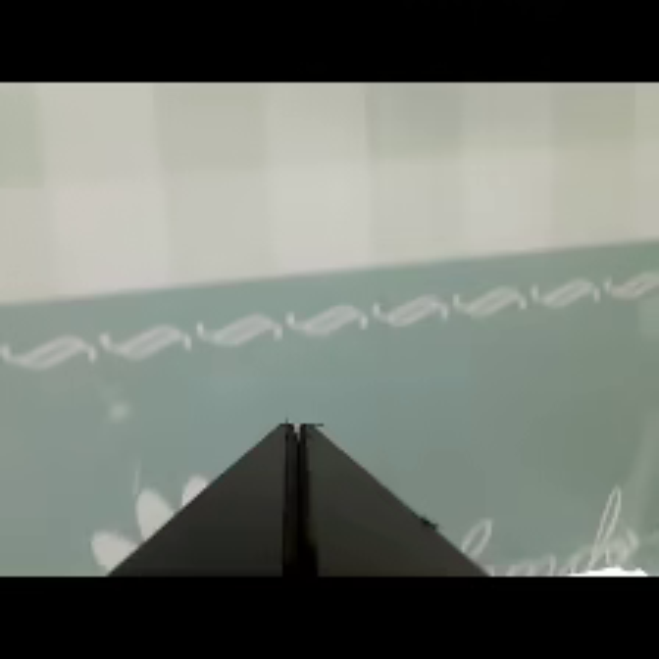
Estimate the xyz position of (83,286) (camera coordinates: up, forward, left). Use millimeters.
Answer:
(20, 257, 81)

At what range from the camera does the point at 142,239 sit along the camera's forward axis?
0.852 feet

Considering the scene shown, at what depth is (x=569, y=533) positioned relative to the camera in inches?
12.68

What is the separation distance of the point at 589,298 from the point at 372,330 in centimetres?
10.1

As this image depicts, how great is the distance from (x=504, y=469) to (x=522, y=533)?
0.032 metres

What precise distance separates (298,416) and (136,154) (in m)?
0.117

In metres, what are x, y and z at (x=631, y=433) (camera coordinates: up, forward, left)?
(-0.043, 0.323, -0.148)

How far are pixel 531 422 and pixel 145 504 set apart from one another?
16.7 cm

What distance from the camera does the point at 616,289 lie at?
0.311m

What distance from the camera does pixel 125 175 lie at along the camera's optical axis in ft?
0.836

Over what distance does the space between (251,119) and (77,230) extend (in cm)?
7.6

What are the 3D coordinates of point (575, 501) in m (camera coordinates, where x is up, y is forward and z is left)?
(-0.073, 0.321, -0.122)

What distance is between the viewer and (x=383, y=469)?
11.66 inches

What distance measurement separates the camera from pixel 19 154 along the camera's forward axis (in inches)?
9.66

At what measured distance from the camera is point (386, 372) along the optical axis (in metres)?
0.290

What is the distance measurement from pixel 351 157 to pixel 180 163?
6.5cm

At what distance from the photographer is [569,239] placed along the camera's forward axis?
30.2 cm

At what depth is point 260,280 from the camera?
272 mm
